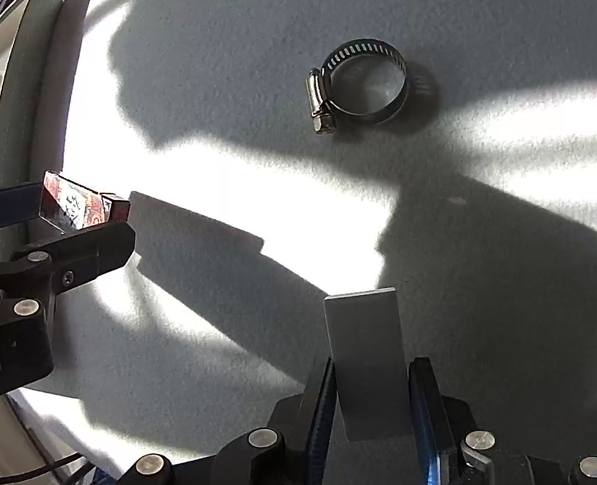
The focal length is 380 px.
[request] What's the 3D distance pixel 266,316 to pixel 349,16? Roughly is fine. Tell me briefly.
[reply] roughly 6 inches
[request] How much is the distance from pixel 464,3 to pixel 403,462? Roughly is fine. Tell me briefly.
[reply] Somewhere around 8 inches.
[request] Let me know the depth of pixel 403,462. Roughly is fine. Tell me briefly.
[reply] Maybe 6 inches.
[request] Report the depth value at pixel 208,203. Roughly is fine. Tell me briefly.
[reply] 7 inches.
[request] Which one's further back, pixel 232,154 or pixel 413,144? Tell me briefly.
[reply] Pixel 232,154 is further.
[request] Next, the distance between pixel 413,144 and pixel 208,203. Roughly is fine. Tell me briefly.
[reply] The distance is about 4 inches.
